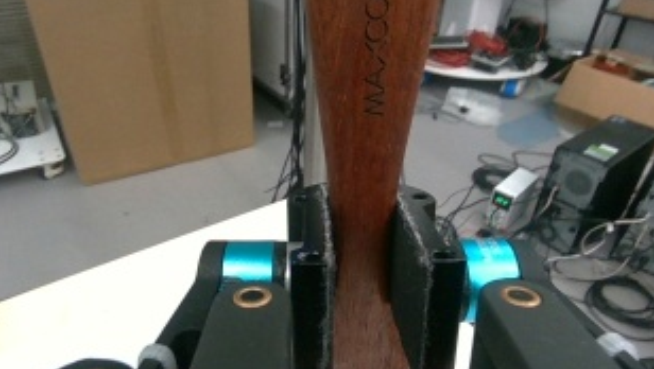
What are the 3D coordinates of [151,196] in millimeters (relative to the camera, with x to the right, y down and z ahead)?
(-682, 46, 1766)

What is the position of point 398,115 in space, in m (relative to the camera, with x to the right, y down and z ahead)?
(0.012, -0.012, 0.081)

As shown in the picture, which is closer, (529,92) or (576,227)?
(576,227)

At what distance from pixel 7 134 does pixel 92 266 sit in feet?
2.874

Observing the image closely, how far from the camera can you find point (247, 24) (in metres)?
1.863

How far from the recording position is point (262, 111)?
2454 mm

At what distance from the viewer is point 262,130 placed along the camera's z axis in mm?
2277

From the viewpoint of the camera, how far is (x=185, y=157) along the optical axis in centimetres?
198.7

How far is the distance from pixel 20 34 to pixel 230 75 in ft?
3.383

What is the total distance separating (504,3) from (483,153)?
1313 mm

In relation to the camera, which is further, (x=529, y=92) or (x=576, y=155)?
(x=529, y=92)

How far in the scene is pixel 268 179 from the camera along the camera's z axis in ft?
6.311

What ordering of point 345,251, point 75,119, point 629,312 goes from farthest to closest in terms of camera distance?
point 75,119 → point 629,312 → point 345,251

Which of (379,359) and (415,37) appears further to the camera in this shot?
(379,359)

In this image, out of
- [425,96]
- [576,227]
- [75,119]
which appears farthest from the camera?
[425,96]

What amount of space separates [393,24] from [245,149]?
208.7cm

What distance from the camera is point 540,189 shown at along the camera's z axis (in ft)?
5.422

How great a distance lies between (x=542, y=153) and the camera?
215.5 cm

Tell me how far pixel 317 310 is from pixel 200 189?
1.814 meters

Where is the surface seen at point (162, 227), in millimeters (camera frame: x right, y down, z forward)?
(-586, 156, 1611)

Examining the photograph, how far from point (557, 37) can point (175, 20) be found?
2336 mm

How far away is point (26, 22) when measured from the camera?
2.059 meters

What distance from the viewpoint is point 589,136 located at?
1.507m
